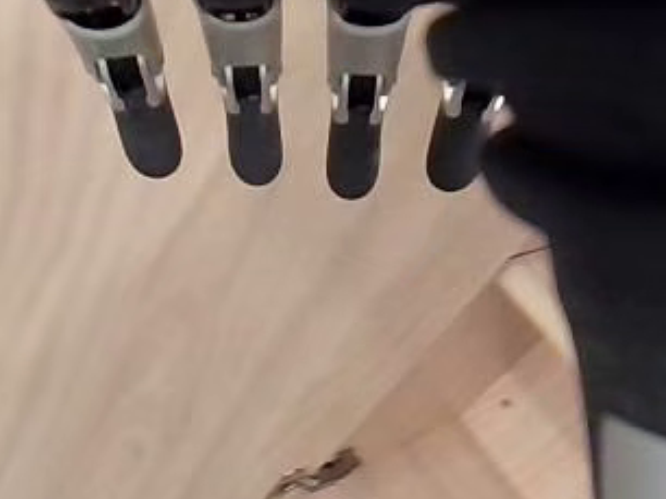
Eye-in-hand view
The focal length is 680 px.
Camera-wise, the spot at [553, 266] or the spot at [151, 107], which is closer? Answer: the spot at [553, 266]
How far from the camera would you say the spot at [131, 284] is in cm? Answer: ~31 centimetres
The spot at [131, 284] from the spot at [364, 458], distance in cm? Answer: ~39 centimetres
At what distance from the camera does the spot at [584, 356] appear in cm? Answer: ~7 centimetres
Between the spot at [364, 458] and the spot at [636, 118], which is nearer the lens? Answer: the spot at [636, 118]
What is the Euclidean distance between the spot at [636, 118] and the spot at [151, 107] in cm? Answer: ~12 centimetres
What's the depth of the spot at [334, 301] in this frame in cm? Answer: ~42 centimetres
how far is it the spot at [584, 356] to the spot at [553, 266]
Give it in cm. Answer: ~1 centimetre
